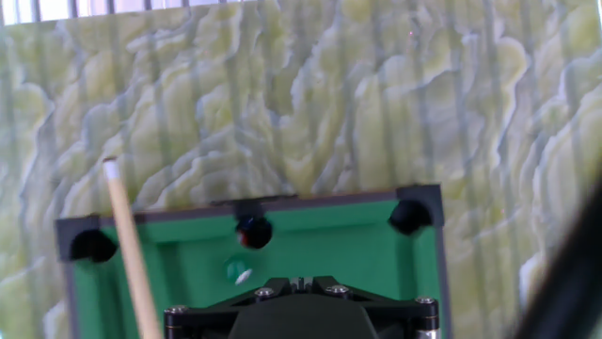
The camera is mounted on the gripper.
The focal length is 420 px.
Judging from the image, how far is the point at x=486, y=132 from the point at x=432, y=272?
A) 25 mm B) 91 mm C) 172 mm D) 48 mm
C
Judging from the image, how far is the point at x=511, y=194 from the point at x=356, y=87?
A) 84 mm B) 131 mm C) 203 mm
C
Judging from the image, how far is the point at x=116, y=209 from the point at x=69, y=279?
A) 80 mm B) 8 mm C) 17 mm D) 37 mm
A
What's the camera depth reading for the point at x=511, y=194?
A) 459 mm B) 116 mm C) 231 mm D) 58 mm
A
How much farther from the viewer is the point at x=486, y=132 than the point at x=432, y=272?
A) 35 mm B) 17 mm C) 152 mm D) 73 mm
D
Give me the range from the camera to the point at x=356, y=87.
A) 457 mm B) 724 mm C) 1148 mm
A
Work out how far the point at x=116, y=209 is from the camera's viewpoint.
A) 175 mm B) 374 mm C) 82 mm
B
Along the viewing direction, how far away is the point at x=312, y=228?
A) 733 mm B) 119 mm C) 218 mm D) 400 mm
D
